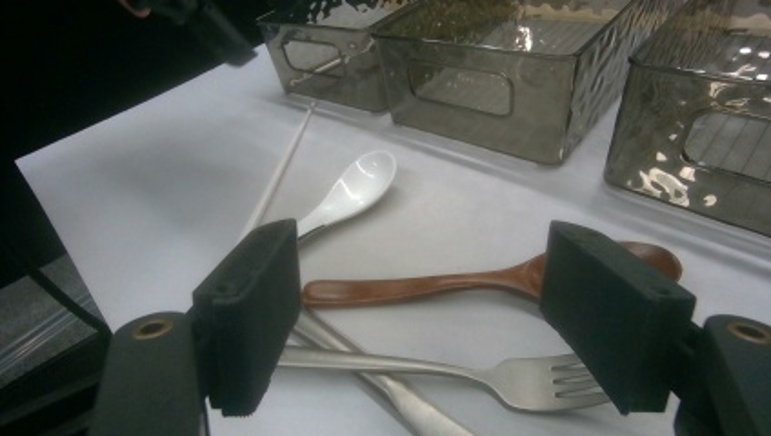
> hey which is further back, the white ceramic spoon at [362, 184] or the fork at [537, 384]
The white ceramic spoon is the farther one.
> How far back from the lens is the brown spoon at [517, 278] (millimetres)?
About 194 mm.
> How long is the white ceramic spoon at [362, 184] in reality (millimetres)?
Around 73 mm, longest side.
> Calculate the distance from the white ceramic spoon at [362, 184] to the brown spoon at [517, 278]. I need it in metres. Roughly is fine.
roughly 0.13 m
